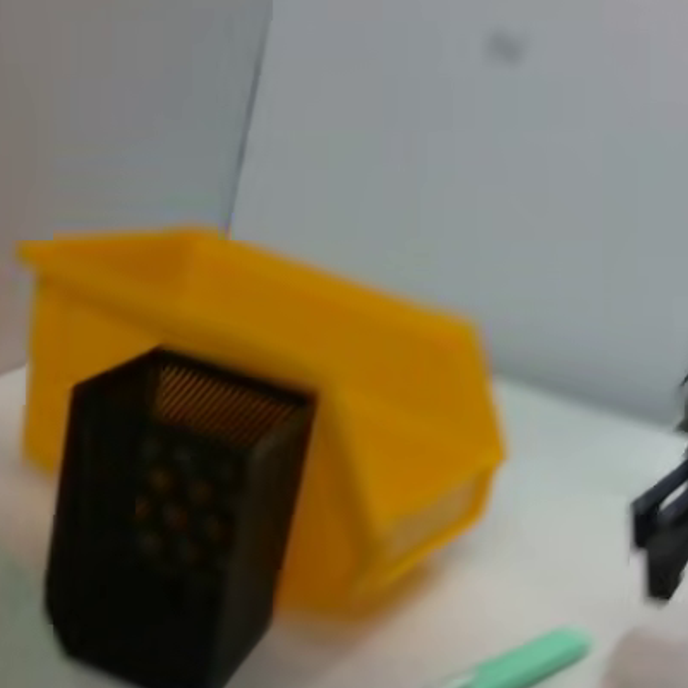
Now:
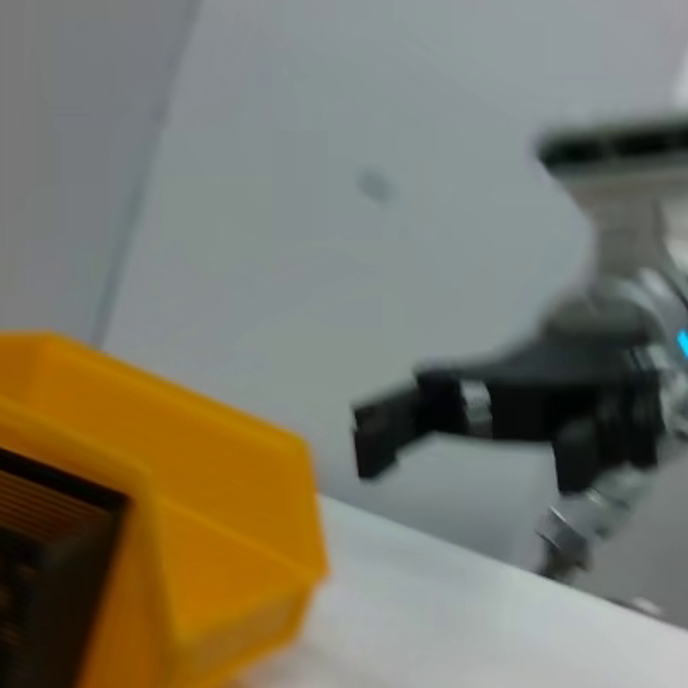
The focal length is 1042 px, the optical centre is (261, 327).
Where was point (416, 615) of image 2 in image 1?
[588, 487]
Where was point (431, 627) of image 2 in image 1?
[606, 499]
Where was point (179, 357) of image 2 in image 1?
[318, 240]
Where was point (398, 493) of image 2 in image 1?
[554, 364]
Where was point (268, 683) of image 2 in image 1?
[451, 563]
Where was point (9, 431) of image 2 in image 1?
[184, 331]
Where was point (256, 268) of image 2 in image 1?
[392, 142]
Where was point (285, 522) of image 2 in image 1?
[460, 404]
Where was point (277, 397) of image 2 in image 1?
[421, 274]
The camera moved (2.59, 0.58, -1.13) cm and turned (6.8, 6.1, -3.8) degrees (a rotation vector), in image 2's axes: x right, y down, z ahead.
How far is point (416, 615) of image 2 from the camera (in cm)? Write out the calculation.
Same point in image 1: (588, 487)
Lens distortion: small
Corrected for the turn = (588, 487) rotated by (-6.8, -6.1, 3.8) degrees = (461, 628)
Disparity in x = 461 - 416 = 45 px
Pixels from centre = 461 - 261 = 200 px
Depth = (focal length · move right - pixels from centre · move ahead) / disparity = (1042 · 2.59 - 200 · (-1.13)) / 45 = (2698.78 - (-226)) / 45 = 2924.78 / 45 = 65.0 cm
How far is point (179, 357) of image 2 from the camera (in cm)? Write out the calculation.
Same point in image 1: (318, 240)
Lens distortion: small
Corrected for the turn = (318, 240) rotated by (-6.8, -6.1, 3.8) degrees = (208, 364)
Disparity in x = 208 - 179 = 29 px
Pixels from centre = 208 - 261 = -53 px
Depth = (focal length · move right - pixels from centre · move ahead) / disparity = (1042 · 2.59 - (-53) · (-1.13)) / 29 = (2698.78 - 59.89) / 29 = 2638.89 / 29 = 91.0 cm
